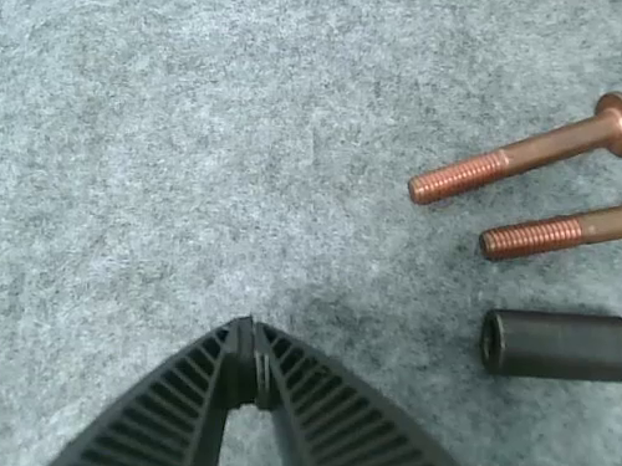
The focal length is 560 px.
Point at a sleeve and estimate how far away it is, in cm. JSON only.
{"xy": [559, 343], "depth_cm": 14.4}
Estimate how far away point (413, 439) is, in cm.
8.6
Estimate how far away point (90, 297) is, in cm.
17.2
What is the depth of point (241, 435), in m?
0.155
